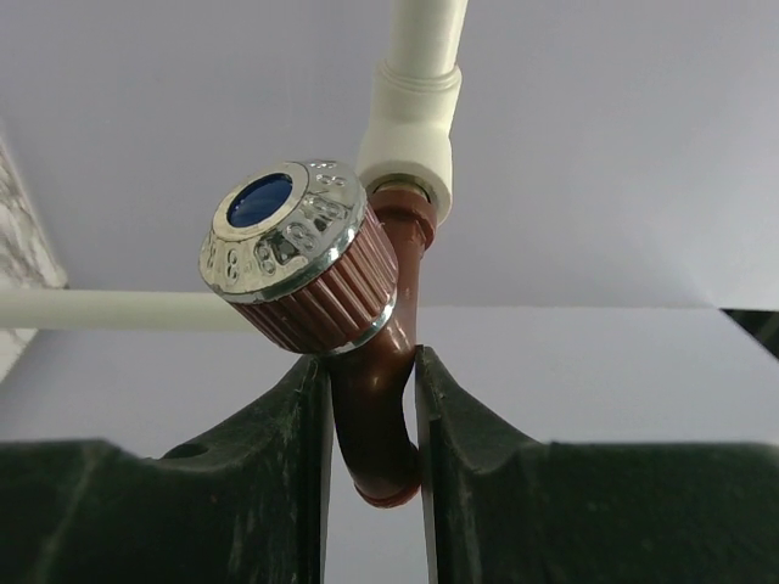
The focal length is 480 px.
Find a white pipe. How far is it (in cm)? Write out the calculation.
Position in the image: (26, 309)
Edges: (127, 329), (128, 292)
Size in the image = √((128 − 127)² + (329 − 292)²) = 37 px
Physical size ≈ 2.3 cm
Depth = focal length × physical size ÷ size in the image = 480 × 2.3 ÷ 37 = 29.8 cm
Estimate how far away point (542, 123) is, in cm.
53.1
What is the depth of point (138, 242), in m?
0.60
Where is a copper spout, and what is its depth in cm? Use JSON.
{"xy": [369, 376], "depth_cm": 12.1}
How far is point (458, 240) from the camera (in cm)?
62.6
